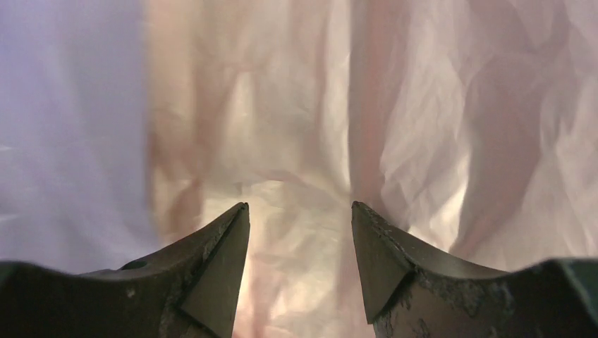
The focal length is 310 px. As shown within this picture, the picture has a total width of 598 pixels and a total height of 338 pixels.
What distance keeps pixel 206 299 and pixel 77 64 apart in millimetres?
92

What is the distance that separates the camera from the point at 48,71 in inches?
4.04

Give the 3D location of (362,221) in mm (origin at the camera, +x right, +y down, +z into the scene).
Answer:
(25, 20, 127)

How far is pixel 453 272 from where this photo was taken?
6.5cm

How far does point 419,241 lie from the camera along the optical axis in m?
0.097

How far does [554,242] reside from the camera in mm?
177

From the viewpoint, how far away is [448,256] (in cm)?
8.5

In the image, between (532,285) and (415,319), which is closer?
(532,285)

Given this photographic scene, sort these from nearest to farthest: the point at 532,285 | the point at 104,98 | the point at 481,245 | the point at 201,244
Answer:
the point at 532,285 → the point at 201,244 → the point at 104,98 → the point at 481,245

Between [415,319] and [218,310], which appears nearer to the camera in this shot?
[415,319]

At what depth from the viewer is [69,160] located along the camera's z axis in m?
0.112

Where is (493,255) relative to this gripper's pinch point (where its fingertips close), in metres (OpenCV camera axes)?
(0.110, 0.029, 0.023)

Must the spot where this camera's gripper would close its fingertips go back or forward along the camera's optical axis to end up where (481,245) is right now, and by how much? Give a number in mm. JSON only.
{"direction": "forward", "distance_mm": 21}

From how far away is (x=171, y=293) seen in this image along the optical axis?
0.209 feet

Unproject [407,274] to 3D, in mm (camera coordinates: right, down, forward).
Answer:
(25, 25, 73)

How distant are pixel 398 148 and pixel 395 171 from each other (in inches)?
0.48

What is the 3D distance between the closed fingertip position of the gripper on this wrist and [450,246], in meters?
0.086

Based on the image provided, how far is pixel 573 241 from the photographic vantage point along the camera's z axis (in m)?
0.178

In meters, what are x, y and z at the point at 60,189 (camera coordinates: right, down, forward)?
(-0.090, 0.006, 0.112)

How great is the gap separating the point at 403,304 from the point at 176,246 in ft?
0.219

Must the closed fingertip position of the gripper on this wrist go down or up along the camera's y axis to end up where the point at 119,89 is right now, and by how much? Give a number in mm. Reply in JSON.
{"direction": "up", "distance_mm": 51}

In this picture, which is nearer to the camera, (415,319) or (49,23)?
(415,319)

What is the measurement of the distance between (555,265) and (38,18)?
144 mm

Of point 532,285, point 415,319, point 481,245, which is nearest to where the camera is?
point 532,285

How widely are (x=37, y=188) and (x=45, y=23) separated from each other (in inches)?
2.24

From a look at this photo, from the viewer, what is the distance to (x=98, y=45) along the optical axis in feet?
0.353

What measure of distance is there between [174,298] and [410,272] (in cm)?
5.4
